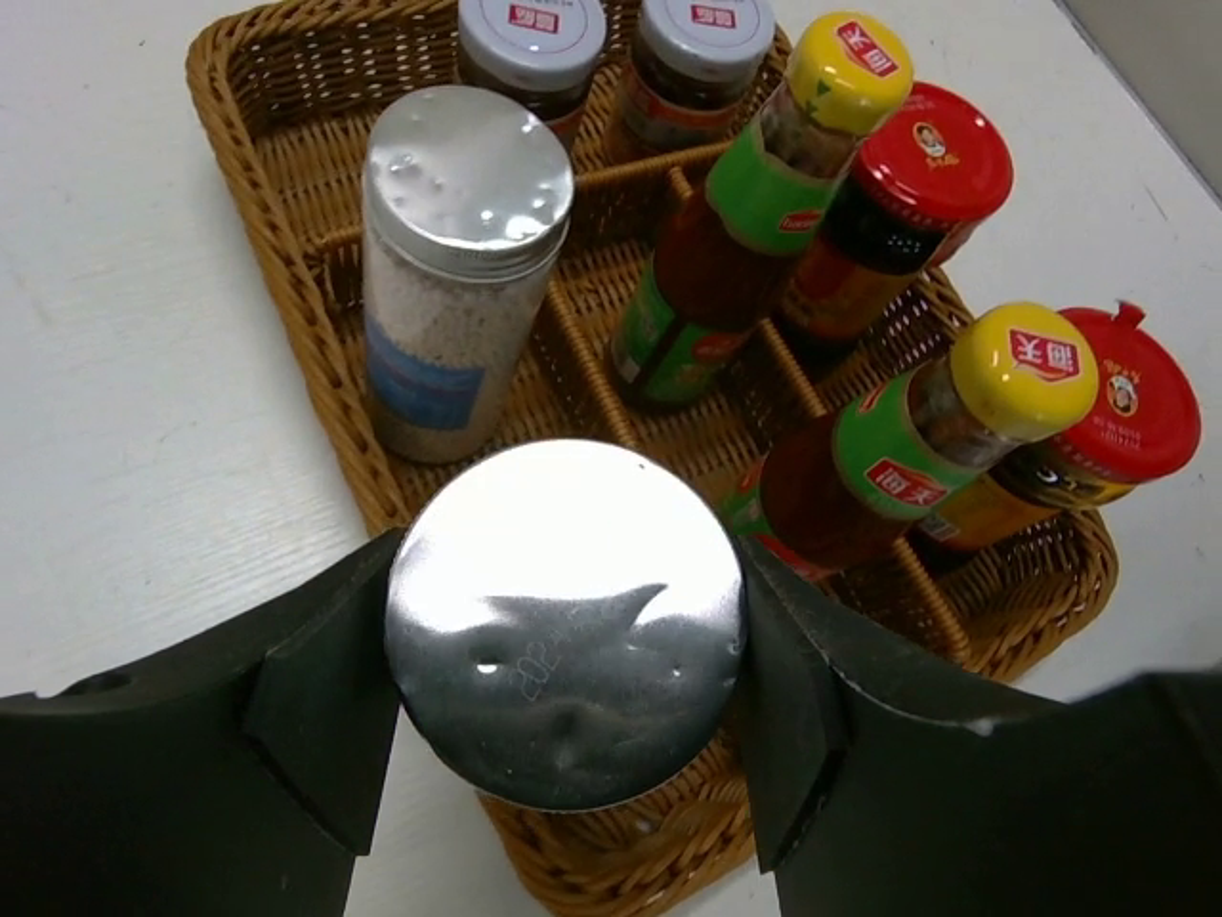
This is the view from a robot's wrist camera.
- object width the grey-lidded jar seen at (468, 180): 5.6 cm
